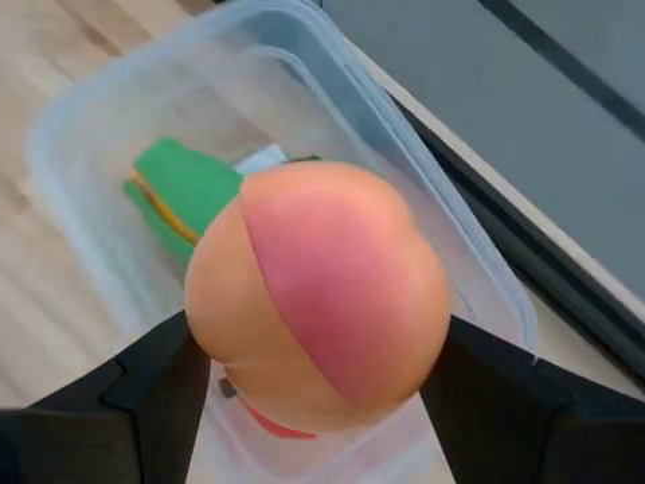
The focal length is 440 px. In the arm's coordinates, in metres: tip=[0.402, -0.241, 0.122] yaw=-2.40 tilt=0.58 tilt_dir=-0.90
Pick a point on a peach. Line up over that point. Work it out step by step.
Peach: at (317, 291)
Spot straight below the gripper: (317, 320)
Offset right in the image ≈ -0.005 m
Offset up in the image ≈ 0.003 m
Image right, in the arm's axes = (cos(yaw), sin(yaw)) = (cos(-2.40), sin(-2.40)) = (-0.737, -0.675)
Image up, in the arm's axes = (-sin(yaw), cos(yaw)) = (0.675, -0.737)
Move = offset right × image right + offset up × image up = -0.005 × (-0.737, -0.675) + 0.003 × (0.675, -0.737) = (0.006, 0.001) m
New position = tip + move = (0.402, -0.241) + (0.006, 0.001) = (0.408, -0.240) m
Length of the move = √(0.006² + 0.001²) = 0.006 m
Lined up already (within 0.02 m)? 0.006 < 0.02, so yes
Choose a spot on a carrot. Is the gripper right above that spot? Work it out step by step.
Carrot: at (183, 198)
Spot straight below the gripper: (317, 320)
Offset right in the image ≈ -0.048 m
Offset up in the image ≈ 0.057 m
Image right, in the arm's axes = (cos(yaw), sin(yaw)) = (cos(-2.40), sin(-2.40)) = (-0.737, -0.675)
Image up, in the arm's axes = (-sin(yaw), cos(yaw)) = (0.675, -0.737)
Move = offset right × image right + offset up × image up = -0.048 × (-0.737, -0.675) + 0.057 × (0.675, -0.737) = (0.074, -0.010) m
New position = tip + move = (0.402, -0.241) + (0.074, -0.010) = (0.476, -0.251) m
Length of the move = √(0.074² + (-0.010)²) = 0.075 m
Lined up (within 0.02 m)? 0.075 ≥ 0.02, so no
